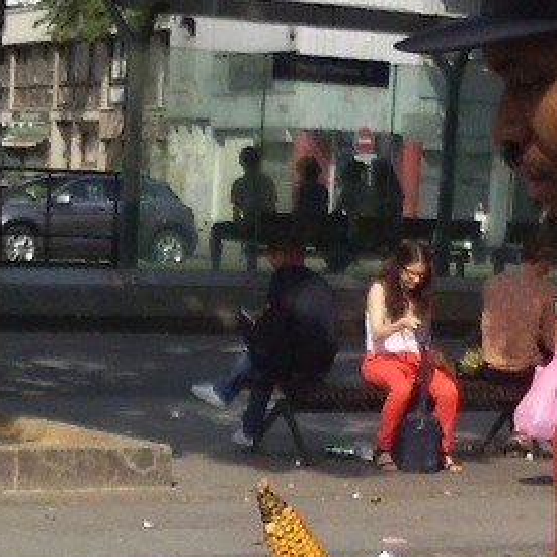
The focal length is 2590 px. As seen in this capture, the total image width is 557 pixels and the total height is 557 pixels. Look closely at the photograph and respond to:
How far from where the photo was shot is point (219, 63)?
30.5 metres

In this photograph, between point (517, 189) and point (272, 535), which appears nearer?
point (272, 535)

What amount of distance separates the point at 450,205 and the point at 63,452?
61.0 feet

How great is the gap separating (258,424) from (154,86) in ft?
49.3

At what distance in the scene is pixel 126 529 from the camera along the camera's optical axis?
1246 cm

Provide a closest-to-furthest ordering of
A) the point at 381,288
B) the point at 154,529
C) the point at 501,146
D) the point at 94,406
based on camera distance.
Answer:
the point at 501,146 → the point at 154,529 → the point at 381,288 → the point at 94,406

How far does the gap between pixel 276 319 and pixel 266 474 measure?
4.22 ft

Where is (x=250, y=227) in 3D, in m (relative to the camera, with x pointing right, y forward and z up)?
(-0.34, 30.85, 0.60)

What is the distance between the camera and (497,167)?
32020 millimetres

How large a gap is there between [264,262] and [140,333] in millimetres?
4070

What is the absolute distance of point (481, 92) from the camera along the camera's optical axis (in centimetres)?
3105

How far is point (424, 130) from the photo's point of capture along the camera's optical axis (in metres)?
31.3

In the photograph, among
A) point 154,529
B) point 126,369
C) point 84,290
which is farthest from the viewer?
point 84,290

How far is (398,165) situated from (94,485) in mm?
18035

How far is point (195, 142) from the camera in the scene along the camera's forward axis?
101 ft

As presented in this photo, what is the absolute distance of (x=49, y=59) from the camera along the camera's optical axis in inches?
3079

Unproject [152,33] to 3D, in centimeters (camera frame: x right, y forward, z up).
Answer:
(-144, 2990, 281)

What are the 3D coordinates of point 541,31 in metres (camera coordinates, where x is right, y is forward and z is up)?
(0.24, 2.39, 0.22)

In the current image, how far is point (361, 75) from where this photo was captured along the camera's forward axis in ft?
101

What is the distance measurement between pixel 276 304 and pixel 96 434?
182 cm

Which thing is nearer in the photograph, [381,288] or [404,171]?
[381,288]

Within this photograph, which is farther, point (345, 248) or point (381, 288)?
point (345, 248)

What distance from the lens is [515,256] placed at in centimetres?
3176
